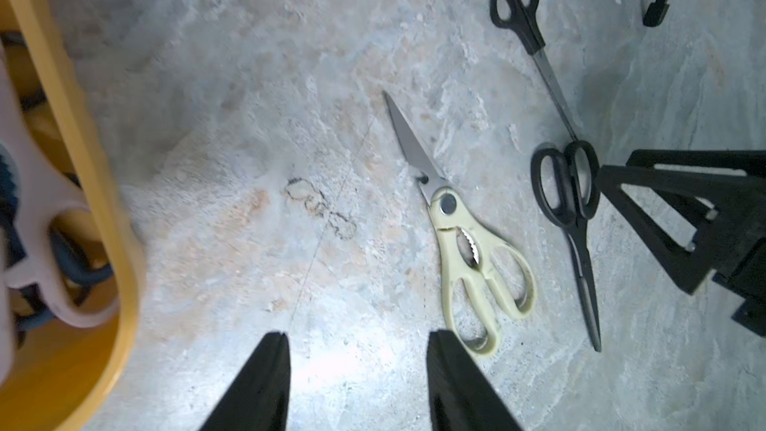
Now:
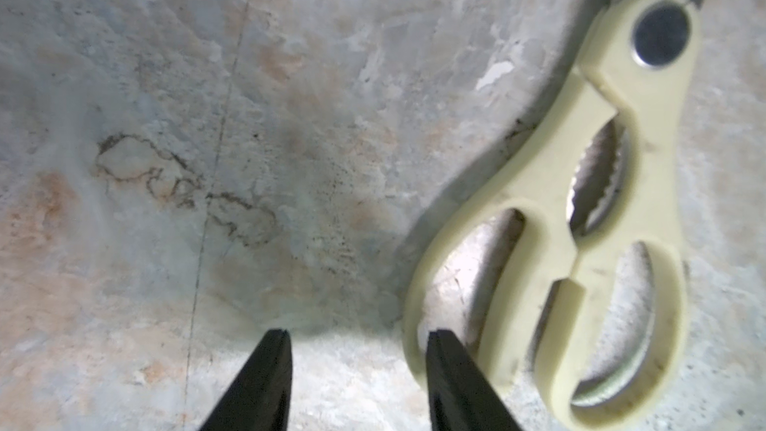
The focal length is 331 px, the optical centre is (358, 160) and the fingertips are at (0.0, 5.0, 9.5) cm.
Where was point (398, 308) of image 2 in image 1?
[399, 279]
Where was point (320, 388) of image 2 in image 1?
[359, 319]
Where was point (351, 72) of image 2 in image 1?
[395, 173]
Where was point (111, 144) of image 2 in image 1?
[294, 181]
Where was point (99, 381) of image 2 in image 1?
[246, 307]
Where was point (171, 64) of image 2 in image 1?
[329, 154]
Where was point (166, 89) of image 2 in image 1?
[324, 163]
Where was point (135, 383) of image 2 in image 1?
[266, 310]
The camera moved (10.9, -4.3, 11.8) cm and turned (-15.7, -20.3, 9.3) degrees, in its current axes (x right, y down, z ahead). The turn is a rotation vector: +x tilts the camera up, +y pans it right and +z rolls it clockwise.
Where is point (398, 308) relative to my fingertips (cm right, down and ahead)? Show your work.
In image 1: (399, 279)
Lens distortion: small
Corrected for the turn = (399, 279) rotated by (15.7, 20.3, -9.3) degrees = (536, 173)
Shift in x = 536 − 398 = 138 px
Pixels from centre = 536 − 358 = 178 px
Depth = (focal length × move right − pixels from centre × move ahead) ÷ shift = (331 × 10.9 − 178 × 11.8) ÷ 138 = (3607.9 − 2100.4) ÷ 138 = 1507.5 ÷ 138 = 10.9 cm
Right of the camera ≈ 1.3 cm
Down from the camera ≈ 4.6 cm
Offset = (right, down, depth) − fingertips = (1.3, 4.6, 10.9) − (0.0, 5.0, 9.5) = (1.3, -0.4, 1.4) cm
If I closed now, would that point be between the fingertips? maybe
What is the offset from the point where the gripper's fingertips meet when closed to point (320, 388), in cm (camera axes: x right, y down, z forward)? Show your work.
In image 1: (359, 319)
Lens distortion: small
Corrected for the turn = (359, 319) rotated by (15.7, 20.3, -9.3) degrees = (495, 214)
Shift in x = 495 − 320 = 175 px
Pixels from centre = 495 − 358 = 137 px
Depth = (focal length × move right − pixels from centre × move ahead) ÷ shift = (331 × 10.9 − 137 × 11.8) ÷ 175 = (3607.9 − 1616.6) ÷ 175 = 1991.3 ÷ 175 = 11.4 cm
Right of the camera ≈ -1.3 cm
Down from the camera ≈ 7.4 cm
Offset = (right, down, depth) − fingertips = (-1.3, 7.4, 11.4) − (0.0, 5.0, 9.5) = (-1.3, 2.4, 1.9) cm
If I closed now, would that point be between the fingertips? no
